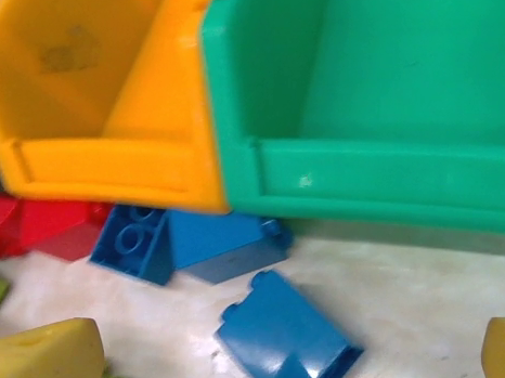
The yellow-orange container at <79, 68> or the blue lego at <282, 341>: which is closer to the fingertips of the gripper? blue lego
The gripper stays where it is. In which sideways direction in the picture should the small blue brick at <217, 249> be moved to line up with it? right
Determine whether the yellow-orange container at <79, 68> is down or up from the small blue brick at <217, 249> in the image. up
